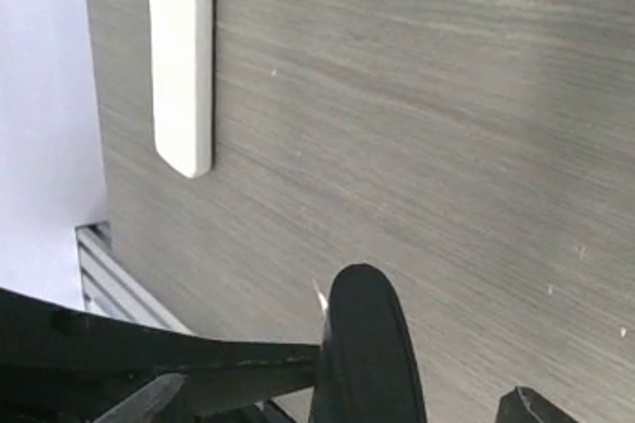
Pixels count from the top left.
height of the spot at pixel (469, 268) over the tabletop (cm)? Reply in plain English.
Its height is 0.0 centimeters.
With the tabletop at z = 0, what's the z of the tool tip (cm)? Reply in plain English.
The drop is 15.7 centimeters.
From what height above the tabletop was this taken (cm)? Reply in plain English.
The camera is at 23.4 centimeters.
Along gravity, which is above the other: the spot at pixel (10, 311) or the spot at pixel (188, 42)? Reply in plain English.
The spot at pixel (10, 311) is higher.
